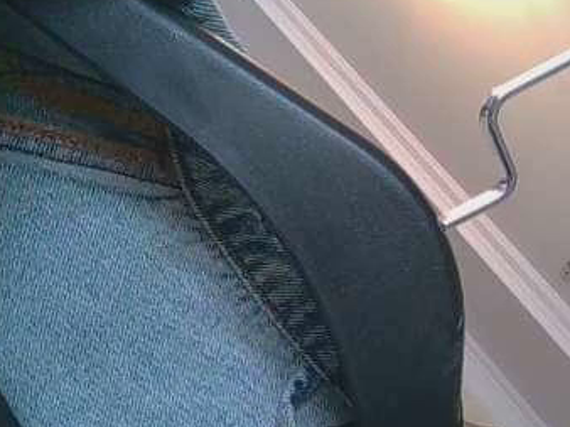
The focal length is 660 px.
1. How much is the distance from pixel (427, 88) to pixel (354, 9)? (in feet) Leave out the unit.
1.6
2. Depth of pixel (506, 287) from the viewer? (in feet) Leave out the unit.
9.6
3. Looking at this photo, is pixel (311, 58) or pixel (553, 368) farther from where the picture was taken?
pixel (311, 58)
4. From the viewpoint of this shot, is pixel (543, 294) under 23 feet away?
Yes.
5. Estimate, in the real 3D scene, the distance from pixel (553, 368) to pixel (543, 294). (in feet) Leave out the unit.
1.4
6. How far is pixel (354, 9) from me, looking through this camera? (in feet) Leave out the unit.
9.9
